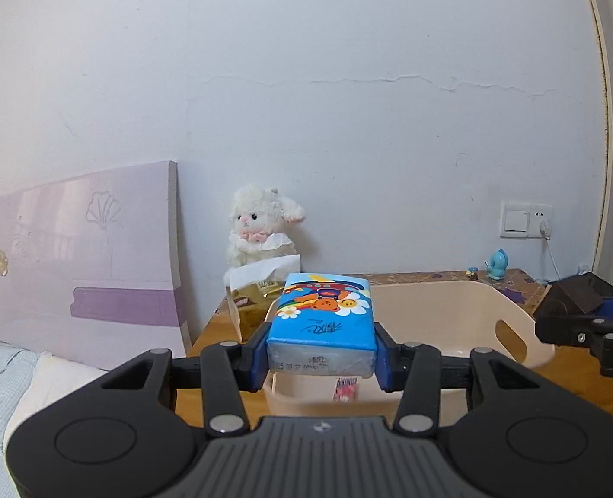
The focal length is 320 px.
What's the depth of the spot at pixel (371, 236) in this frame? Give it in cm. About 74.0 centimetres
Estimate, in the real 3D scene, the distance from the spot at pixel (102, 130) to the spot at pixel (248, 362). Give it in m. About 0.875 metres
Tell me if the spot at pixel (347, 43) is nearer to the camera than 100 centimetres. Yes
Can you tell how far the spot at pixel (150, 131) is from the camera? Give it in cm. About 69.8 centimetres
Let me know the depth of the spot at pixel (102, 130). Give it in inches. About 27.6 inches
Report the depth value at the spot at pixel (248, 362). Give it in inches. About 4.1 inches
